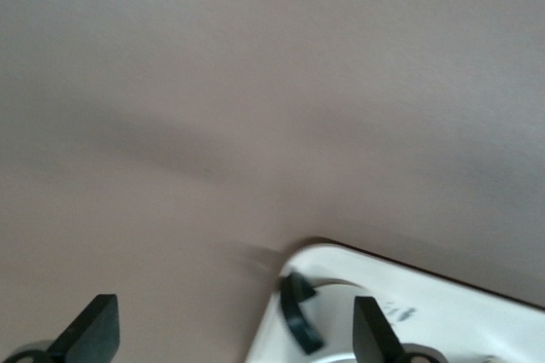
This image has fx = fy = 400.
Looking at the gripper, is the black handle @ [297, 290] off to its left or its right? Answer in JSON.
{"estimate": "right"}

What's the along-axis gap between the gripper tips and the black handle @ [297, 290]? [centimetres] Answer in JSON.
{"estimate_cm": 10.9}

